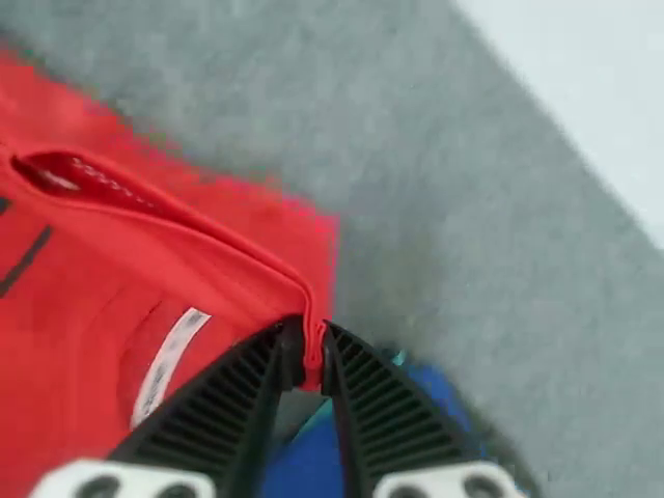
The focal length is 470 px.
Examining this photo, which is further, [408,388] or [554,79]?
[554,79]

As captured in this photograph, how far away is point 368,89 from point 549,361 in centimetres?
23.4

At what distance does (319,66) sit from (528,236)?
189mm

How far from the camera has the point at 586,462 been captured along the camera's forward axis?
36.4cm

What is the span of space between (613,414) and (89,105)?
0.421m

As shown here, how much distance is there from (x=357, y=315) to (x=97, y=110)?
16.7 centimetres

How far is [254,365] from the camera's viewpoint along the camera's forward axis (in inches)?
4.36

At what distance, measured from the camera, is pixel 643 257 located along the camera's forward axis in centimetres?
39.7

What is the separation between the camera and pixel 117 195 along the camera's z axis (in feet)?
0.541

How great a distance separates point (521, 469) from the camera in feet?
1.088

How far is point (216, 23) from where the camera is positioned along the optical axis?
23.8cm

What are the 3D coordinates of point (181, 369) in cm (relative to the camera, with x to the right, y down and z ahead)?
(-7.2, 5.4, 21.1)

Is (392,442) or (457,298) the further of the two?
(457,298)

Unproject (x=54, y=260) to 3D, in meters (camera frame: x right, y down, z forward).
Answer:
(-0.118, 0.005, 0.194)

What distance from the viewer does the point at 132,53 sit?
21.9 cm

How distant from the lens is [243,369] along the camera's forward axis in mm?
107

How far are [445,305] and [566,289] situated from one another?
0.115 m

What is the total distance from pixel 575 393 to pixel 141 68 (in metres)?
0.362

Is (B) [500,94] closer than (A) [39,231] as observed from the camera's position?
No

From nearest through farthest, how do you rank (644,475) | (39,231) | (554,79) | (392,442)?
(392,442), (39,231), (554,79), (644,475)

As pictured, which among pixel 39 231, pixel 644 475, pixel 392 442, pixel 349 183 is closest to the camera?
pixel 392 442

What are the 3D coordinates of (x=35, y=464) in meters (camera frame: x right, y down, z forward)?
(-0.125, 0.088, 0.190)

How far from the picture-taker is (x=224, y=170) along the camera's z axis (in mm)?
239
